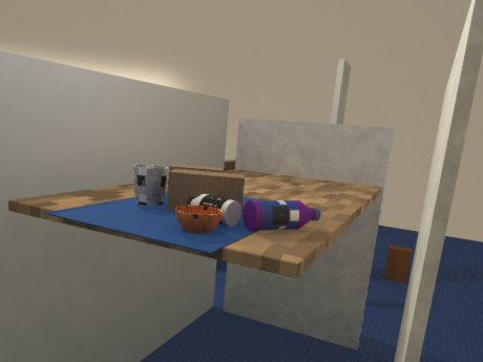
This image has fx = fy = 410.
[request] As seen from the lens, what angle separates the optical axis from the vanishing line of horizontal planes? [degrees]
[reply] around 7°
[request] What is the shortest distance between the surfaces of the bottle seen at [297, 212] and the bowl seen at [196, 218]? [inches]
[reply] around 2.5 inches
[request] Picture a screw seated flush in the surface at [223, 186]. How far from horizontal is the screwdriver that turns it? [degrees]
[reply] around 0°
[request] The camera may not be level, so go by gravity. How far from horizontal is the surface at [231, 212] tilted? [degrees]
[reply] around 89°
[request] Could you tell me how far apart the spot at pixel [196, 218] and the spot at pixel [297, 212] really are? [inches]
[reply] around 9.2 inches
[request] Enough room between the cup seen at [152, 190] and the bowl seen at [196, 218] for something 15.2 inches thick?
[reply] no
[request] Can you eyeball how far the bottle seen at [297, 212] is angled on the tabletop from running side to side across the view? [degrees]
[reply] around 26°
